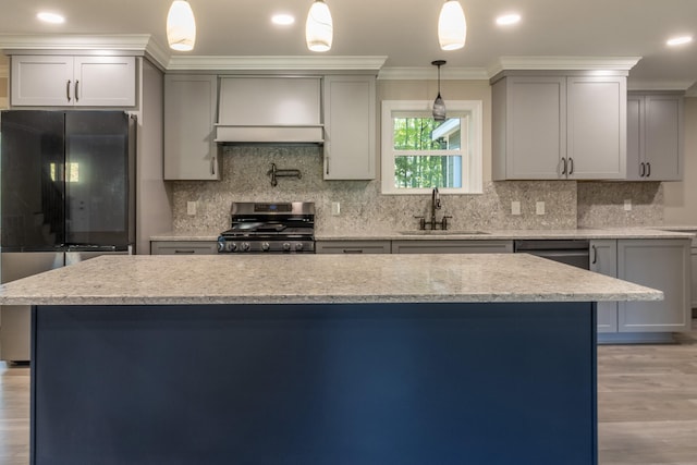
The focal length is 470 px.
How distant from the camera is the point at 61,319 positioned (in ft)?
5.10

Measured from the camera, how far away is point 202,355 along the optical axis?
1560mm

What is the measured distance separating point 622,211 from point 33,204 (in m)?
5.20

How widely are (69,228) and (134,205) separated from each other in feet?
1.47

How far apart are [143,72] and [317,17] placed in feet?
8.05

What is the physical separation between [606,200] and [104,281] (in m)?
4.69

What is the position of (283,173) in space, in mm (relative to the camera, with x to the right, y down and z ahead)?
(-583, -530, 4230)

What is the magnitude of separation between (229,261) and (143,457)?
820 mm

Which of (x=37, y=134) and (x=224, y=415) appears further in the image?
(x=37, y=134)

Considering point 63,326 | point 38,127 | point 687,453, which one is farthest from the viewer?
point 38,127

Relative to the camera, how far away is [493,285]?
1.48m

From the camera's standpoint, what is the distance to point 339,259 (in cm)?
216

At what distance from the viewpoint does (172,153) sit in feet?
12.8

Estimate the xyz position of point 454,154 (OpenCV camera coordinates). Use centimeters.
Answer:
(100, -74, 445)

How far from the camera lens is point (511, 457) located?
160 cm

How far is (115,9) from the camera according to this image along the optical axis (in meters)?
2.92

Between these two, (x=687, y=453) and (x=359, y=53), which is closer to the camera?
(x=687, y=453)

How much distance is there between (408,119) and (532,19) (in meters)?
1.49

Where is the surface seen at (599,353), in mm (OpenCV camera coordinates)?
(1922, 926, 3598)

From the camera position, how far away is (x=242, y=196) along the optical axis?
4242mm

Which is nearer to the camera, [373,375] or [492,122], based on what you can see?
[373,375]

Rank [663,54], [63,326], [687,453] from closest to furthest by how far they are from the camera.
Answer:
[63,326] < [687,453] < [663,54]

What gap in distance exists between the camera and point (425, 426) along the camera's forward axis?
1.59 metres
